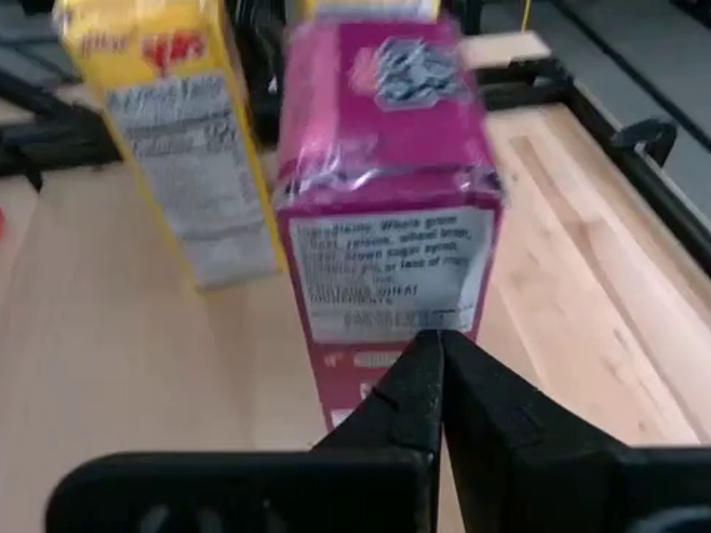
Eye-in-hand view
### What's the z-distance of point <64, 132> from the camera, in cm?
Point <64, 132> sits about 52.7 cm away.

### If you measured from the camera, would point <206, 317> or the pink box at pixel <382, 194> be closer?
the pink box at pixel <382, 194>

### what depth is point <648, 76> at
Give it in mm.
Maybe 2204 mm.

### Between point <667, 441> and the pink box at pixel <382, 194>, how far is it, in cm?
Close to 32.4 cm.

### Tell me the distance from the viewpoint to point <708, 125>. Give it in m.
I'd estimate 1.920 m.

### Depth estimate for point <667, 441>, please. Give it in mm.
Somewhere near 302 mm.

